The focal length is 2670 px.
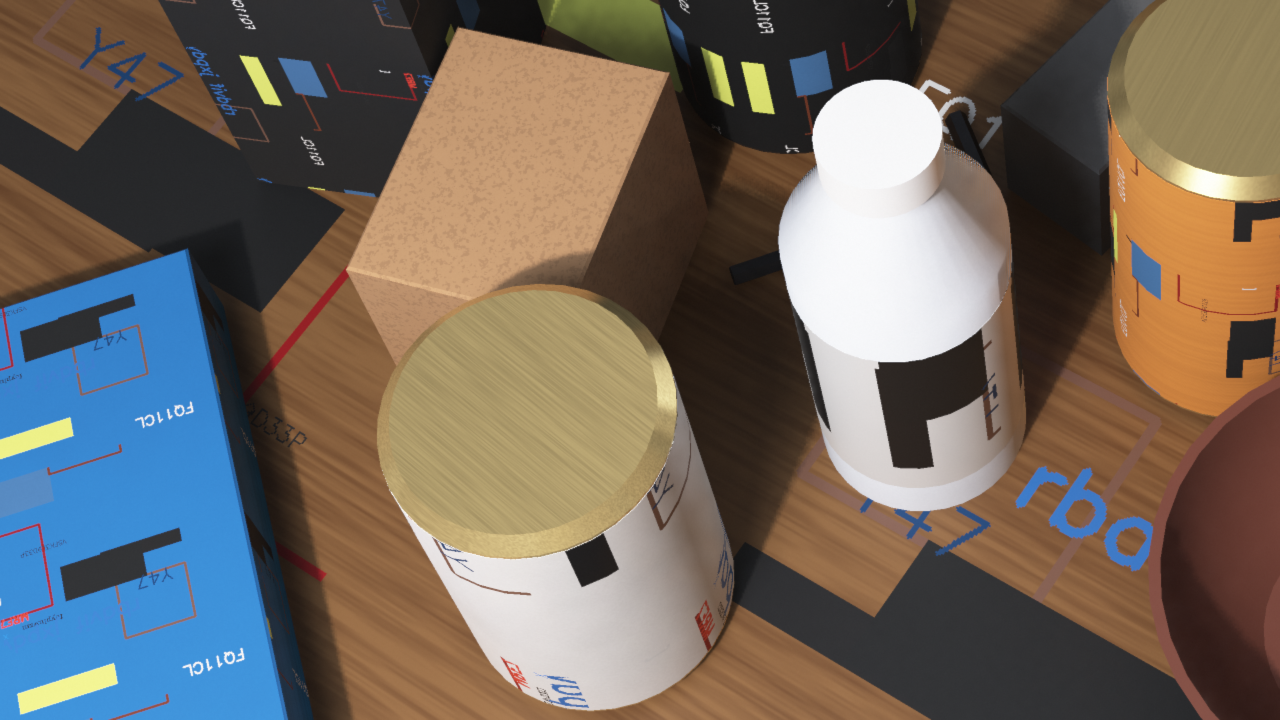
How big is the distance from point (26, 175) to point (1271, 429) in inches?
15.43

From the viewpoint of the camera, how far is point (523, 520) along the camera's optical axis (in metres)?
0.627

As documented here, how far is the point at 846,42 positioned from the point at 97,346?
0.750 ft

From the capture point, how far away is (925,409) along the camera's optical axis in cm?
67.9

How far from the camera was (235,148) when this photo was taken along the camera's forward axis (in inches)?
32.62

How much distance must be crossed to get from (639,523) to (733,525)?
106 mm

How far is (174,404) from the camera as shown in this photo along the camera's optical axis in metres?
0.746

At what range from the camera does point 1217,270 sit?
0.657 meters

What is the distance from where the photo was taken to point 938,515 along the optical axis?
73.1 centimetres

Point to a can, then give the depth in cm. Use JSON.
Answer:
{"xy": [559, 494], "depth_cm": 62.9}

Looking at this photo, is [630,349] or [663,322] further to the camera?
[663,322]

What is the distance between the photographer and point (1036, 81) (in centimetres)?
73.8

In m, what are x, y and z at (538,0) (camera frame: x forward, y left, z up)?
(0.836, 0.032, 0.113)

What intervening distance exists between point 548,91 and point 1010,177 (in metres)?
0.139

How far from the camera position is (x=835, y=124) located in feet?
2.037

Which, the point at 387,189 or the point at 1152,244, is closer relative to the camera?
the point at 1152,244

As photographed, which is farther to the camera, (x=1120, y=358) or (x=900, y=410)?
(x=1120, y=358)

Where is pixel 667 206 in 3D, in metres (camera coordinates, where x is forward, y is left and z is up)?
(0.749, -0.008, 0.043)

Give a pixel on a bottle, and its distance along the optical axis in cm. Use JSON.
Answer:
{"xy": [905, 302], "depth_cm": 63.8}
